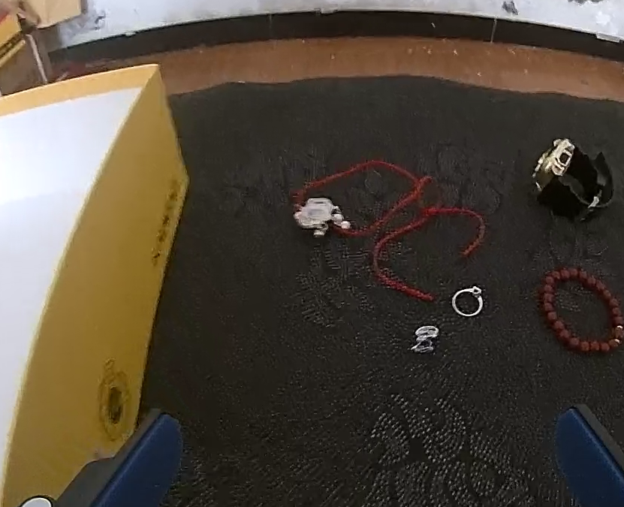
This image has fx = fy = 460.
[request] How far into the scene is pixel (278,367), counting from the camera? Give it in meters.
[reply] 0.259 m
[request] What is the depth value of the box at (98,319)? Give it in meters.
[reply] 0.205 m
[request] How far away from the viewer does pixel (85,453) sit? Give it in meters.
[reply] 0.176 m
